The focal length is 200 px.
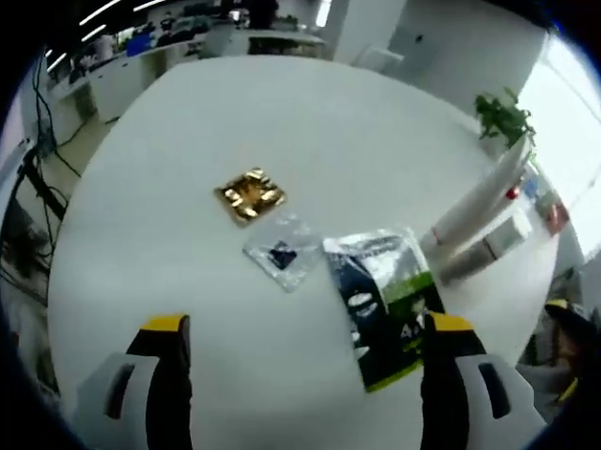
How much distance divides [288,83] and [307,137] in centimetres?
26.8

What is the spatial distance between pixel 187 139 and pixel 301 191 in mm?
207

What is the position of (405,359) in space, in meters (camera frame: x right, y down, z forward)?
(0.102, 0.132, 0.147)

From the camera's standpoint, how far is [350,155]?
29.4 centimetres

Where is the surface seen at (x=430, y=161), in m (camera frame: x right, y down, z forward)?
(0.269, -0.133, 0.345)

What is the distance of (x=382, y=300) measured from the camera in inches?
6.99

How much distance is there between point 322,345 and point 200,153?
27.8 cm

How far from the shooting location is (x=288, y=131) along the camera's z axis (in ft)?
0.999

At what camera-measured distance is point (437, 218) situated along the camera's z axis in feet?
0.839

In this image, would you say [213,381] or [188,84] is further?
[188,84]

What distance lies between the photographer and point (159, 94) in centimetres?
36.5

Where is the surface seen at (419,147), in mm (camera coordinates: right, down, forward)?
(256, -168, 365)

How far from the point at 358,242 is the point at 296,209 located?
76 mm

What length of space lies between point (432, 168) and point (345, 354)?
0.363m

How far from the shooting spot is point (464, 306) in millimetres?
184

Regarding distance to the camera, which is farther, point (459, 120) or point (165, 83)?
point (459, 120)

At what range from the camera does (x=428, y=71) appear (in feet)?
5.868

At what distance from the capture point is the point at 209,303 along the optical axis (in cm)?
15.7

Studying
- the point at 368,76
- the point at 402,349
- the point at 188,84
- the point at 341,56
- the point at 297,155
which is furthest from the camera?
the point at 341,56

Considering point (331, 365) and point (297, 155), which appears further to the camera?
point (297, 155)

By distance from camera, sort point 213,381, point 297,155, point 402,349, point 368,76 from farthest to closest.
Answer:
1. point 368,76
2. point 297,155
3. point 402,349
4. point 213,381

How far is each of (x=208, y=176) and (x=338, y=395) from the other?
275mm

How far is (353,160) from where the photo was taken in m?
0.288
